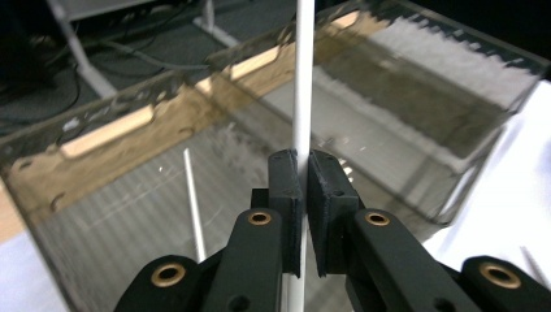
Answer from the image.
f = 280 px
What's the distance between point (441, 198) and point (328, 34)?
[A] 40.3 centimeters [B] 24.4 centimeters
B
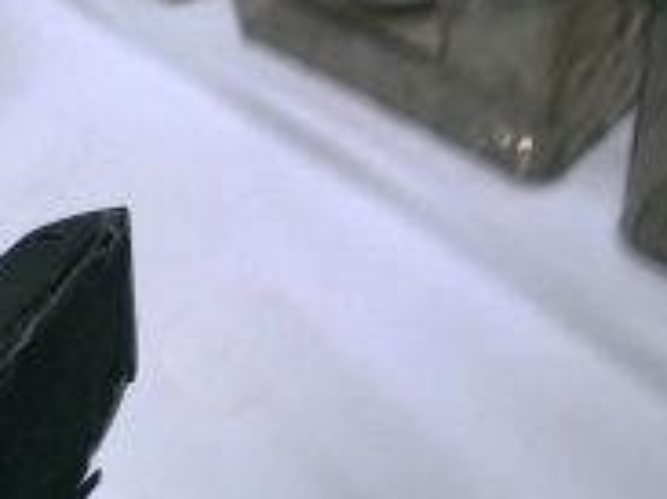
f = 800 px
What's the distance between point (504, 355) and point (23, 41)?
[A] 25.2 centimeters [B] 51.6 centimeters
A
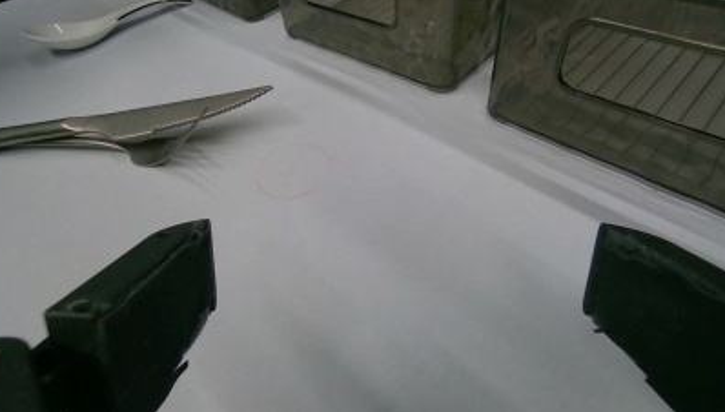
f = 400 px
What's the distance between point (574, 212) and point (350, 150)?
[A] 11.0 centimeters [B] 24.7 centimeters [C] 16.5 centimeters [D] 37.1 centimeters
A
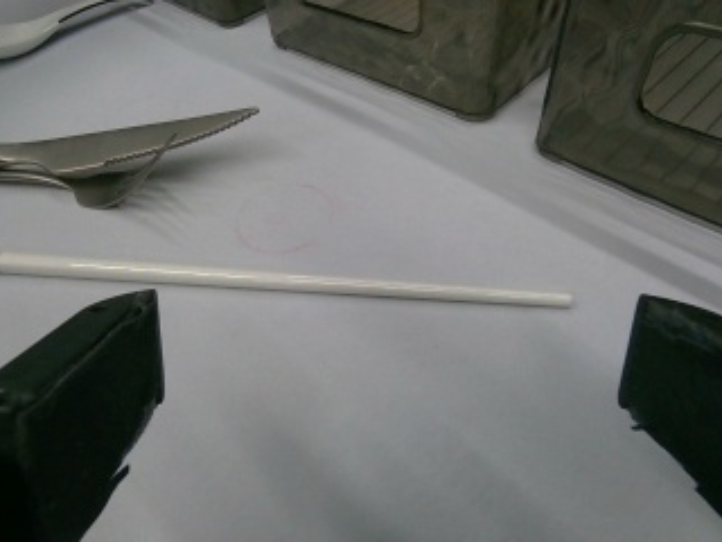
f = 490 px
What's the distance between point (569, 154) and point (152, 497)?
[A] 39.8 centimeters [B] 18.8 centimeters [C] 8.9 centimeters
B
